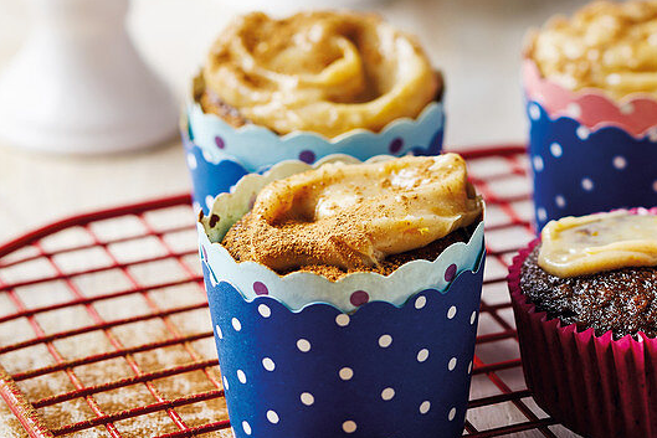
<question>Camera distance of the cupcake at (347, 310), in mm? Digits only.</question>
<answer>548</answer>
<question>What is the maximum extent of the light blue scalloped cupcake case at (318, 283), in mm? Digits only.</question>
<answer>62</answer>
<question>Give me the depth of the light blue scalloped cupcake case at (318, 283). [mm] Digits only.</question>
<answer>544</answer>
